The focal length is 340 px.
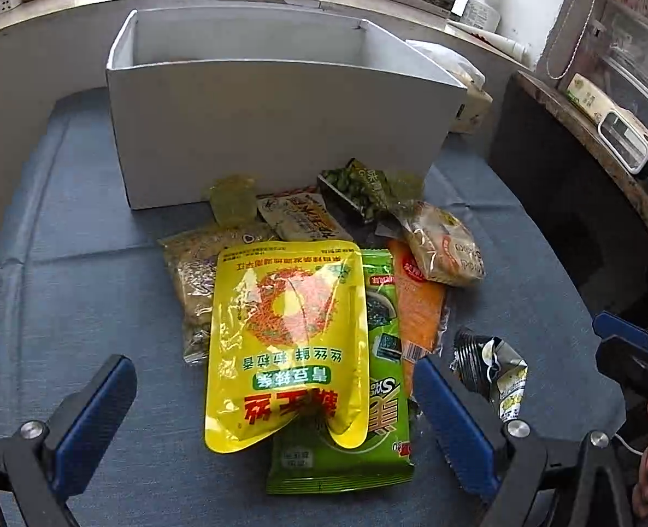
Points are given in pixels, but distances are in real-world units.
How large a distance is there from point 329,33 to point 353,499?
0.465 meters

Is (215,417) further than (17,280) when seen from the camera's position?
No

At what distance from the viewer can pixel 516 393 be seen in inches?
6.01

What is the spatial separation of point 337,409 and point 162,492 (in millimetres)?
104

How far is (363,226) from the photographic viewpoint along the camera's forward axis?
0.904ft

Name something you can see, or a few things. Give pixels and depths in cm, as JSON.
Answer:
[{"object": "blue woven cloth", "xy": [76, 297], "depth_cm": 17.8}, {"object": "orange packet", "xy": [420, 314], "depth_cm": 22.7}, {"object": "green seaweed packet", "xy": [376, 419], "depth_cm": 15.9}, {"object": "glossy yellow plastic pouch", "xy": [289, 346], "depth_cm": 15.6}, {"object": "open white rectangular box", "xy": [272, 122], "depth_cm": 21.9}]

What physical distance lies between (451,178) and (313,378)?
31.7cm

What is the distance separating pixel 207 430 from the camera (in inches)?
5.27

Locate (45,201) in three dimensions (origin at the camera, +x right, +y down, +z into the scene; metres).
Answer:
(-0.238, -0.055, 0.213)

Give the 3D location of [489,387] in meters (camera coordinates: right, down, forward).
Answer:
(0.095, 0.068, 0.163)

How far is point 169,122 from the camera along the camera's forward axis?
0.613 ft

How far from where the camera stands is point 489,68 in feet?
1.783

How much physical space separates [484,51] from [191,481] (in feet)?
2.471

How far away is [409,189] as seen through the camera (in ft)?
0.977

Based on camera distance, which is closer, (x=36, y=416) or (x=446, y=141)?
(x=36, y=416)

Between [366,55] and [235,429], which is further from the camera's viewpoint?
[366,55]

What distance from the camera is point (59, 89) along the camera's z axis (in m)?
0.309

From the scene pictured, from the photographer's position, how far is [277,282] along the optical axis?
0.181 metres
